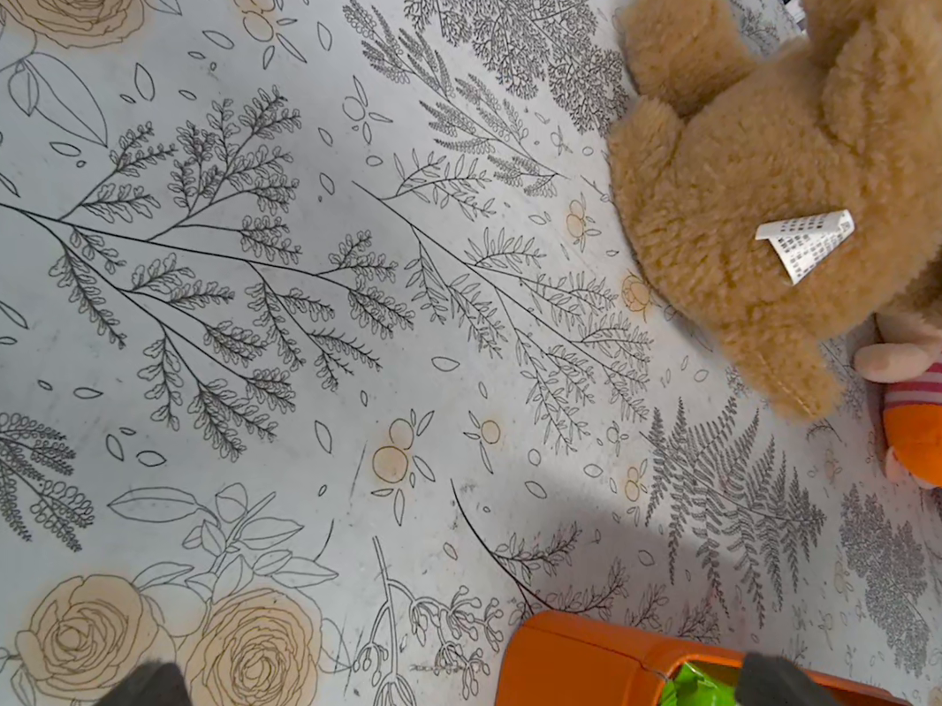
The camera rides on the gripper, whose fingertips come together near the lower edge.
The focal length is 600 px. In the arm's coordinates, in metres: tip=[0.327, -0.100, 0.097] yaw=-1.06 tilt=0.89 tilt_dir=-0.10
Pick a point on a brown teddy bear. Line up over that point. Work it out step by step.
Brown teddy bear: at (856, 125)
Going straight down, the gripper lands at: (265, 603)
Error right in the image ≈ 0.164 m
Error up in the image ≈ 0.143 m
Image right, in the arm's axes = (cos(yaw), sin(yaw)) = (cos(-1.06), sin(-1.06)) = (0.489, -0.872)
Image up, in the arm's axes = (-sin(yaw), cos(yaw)) = (0.872, 0.489)
Move = error right × image right + error up × image up = 0.164 × (0.489, -0.872) + 0.143 × (0.872, 0.489) = (0.205, -0.073) m
Target = tip + move = (0.327, -0.100) + (0.205, -0.073) = (0.532, -0.173) m
Length of the move = √(0.205² + (-0.073)²) = 0.218 m
Lined up before the move (within 0.02 m)? 0.218 ≥ 0.02, so no
